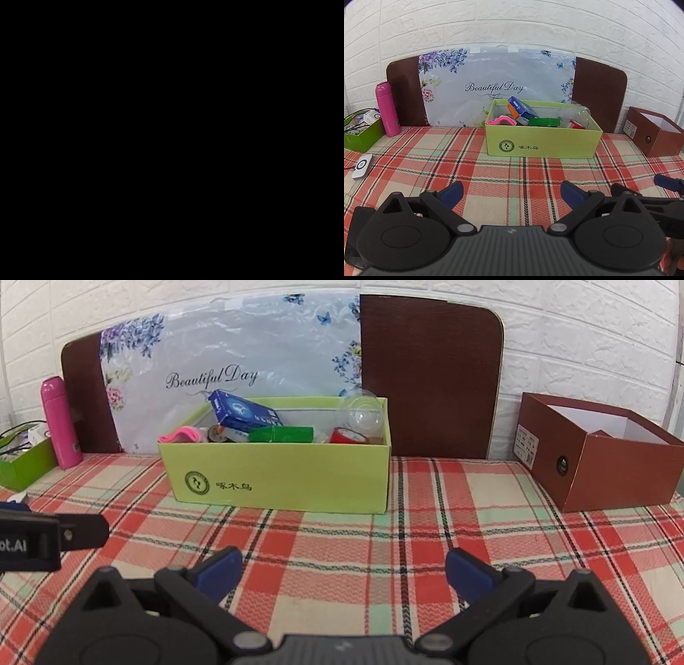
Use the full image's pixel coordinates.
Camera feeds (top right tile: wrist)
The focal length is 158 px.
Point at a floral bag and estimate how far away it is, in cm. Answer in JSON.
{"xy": [493, 89], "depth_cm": 44.2}
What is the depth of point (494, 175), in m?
0.33
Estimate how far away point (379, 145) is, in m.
0.39
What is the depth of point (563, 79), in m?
0.42
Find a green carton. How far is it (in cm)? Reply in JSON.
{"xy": [545, 122], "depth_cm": 37.2}
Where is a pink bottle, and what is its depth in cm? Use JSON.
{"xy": [387, 109], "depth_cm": 40.4}
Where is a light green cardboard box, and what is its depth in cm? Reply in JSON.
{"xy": [543, 144], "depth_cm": 35.4}
